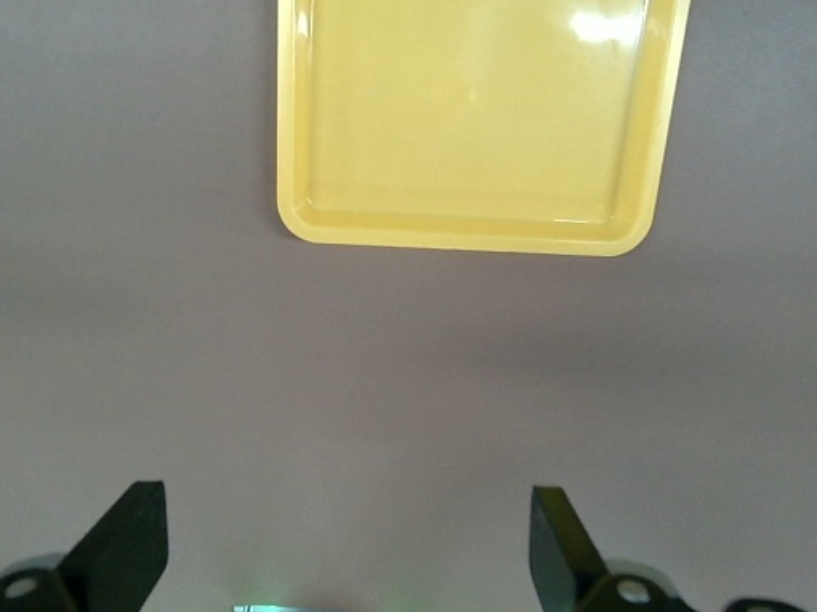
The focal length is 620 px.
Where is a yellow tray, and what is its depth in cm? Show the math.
Location: (481, 87)
Opposite edges: (278, 73), (671, 99)
Span in the image = sqrt((671 - 278)**2 + (99 - 73)**2) = 394 px
Real span ~ 33.4 cm
Distance from the camera = focal length * real span / span in the image = 620 * 33.4 / 394 = 52.6 cm
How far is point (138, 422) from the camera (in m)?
0.621
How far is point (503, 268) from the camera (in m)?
0.588
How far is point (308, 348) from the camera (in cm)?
60.5
